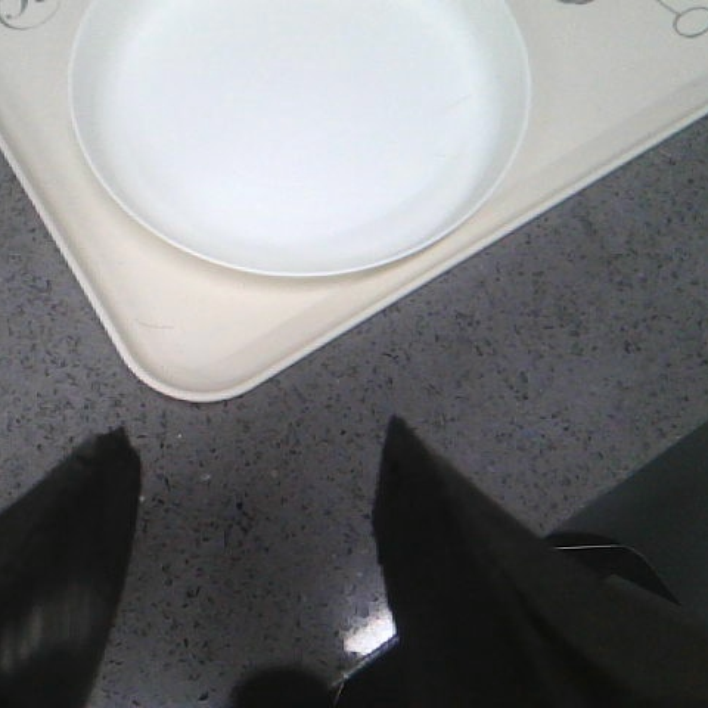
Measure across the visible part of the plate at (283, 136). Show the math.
Real span ≈ 17.5 cm
Edge pixels: (77, 137), (521, 137)
Span in the image = 521 - 77 = 444 px
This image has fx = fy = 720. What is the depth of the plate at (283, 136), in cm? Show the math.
Distance from the camera = focal length × real span / span in the image = 720 × 17.5 / 444 = 28.4 cm
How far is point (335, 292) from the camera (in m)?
0.279
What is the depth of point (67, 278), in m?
0.285
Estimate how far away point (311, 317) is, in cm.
27.6
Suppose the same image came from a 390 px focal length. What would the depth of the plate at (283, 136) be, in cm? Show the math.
Distance from the camera = focal length × real span / span in the image = 390 × 17.5 / 444 = 15.4 cm
